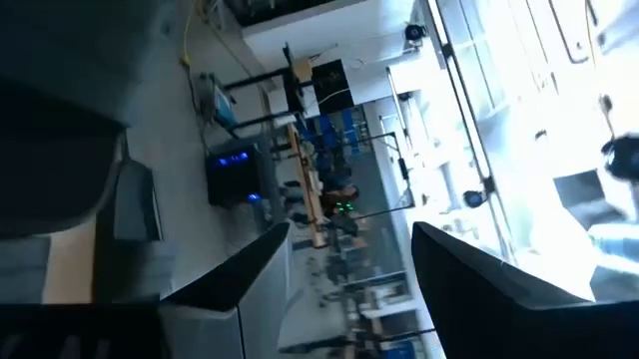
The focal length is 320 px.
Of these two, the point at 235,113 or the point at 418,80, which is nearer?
the point at 235,113

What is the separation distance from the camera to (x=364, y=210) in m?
4.425

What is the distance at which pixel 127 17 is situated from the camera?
159 millimetres

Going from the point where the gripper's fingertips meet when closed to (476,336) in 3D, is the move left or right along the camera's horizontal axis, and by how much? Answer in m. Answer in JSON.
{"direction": "right", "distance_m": 0.023}

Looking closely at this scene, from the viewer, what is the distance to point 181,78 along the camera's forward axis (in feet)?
9.692

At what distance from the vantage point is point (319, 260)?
4.229 m

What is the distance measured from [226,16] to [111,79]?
4925mm

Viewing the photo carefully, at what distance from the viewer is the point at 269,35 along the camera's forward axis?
15.076 feet

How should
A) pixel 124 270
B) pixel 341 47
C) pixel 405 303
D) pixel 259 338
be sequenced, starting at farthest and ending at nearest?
pixel 341 47 → pixel 405 303 → pixel 124 270 → pixel 259 338

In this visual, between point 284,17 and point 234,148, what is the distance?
94.60 inches

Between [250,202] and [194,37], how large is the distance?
6.073ft

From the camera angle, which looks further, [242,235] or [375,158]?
[375,158]

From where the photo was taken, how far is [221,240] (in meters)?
2.968

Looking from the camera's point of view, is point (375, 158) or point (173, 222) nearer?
point (173, 222)

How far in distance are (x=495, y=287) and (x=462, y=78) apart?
3010 mm

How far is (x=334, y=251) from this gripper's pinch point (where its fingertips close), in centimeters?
424.5

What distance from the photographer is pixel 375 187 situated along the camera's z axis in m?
4.493

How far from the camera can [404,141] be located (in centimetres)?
472.7

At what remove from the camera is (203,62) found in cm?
344.0

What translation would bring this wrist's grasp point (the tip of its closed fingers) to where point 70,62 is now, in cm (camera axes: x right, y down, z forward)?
(-11.9, -6.9, 2.8)

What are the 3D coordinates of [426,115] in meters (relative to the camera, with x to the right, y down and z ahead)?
(1.497, -0.965, 4.793)

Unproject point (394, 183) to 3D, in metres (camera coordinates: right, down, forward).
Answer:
(0.957, 0.050, 4.488)

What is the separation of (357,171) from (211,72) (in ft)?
7.395

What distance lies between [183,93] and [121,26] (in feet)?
10.226

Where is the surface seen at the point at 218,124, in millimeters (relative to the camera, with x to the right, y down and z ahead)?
(-1127, -592, 3406)

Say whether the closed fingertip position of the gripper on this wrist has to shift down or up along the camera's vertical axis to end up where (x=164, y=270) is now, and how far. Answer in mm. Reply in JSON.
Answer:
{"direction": "down", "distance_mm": 103}

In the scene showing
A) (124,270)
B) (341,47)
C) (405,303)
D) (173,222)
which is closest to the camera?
(124,270)
